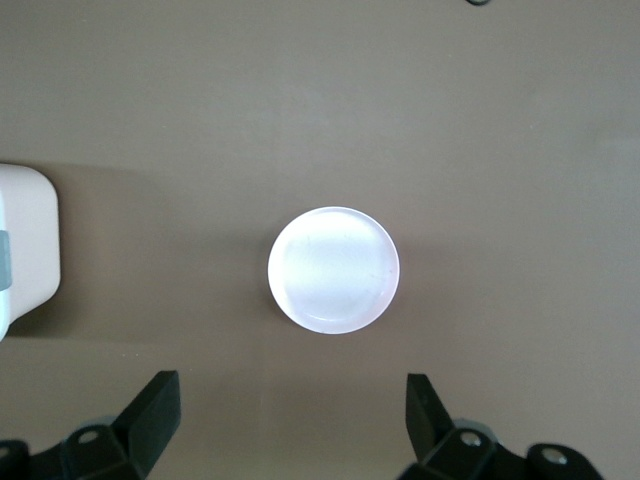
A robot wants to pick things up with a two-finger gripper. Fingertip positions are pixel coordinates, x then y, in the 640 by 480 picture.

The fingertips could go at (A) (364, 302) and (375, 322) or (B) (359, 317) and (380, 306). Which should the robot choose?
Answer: A

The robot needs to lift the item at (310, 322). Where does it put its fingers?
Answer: [[312, 337], [322, 309]]

